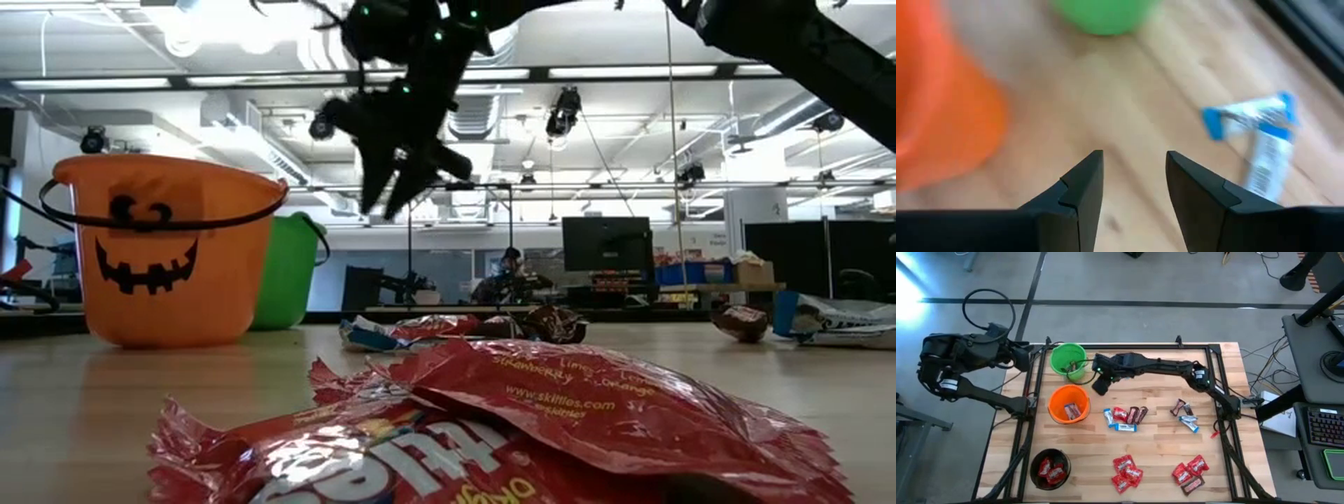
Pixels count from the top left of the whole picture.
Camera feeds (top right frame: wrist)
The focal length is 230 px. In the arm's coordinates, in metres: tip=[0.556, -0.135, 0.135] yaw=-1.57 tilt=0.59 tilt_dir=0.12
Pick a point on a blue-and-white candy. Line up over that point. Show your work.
Blue-and-white candy: pixel (1260, 133)
Spot straight below the gripper: (1139, 170)
Gap right in the image ≈ 0.125 m
Gap up in the image ≈ 0.038 m
Image right, in the arm's axes = (cos(yaw), sin(yaw)) = (cos(-1.57), sin(-1.57)) = (0.001, -1.000)
Image up, in the arm's axes = (-sin(yaw), cos(yaw)) = (1.000, 0.001)
Move = gap right × image right + gap up × image up = 0.125 × (0.001, -1.000) + 0.038 × (1.000, 0.001) = (0.038, -0.125) m
Target = tip + move = (0.556, -0.135) + (0.038, -0.125) = (0.594, -0.260) m
Distance to move = √(0.038² + (-0.125)²) = 0.131 m
Already lined up (within 0.02 m)? 0.131 ≥ 0.02, so no
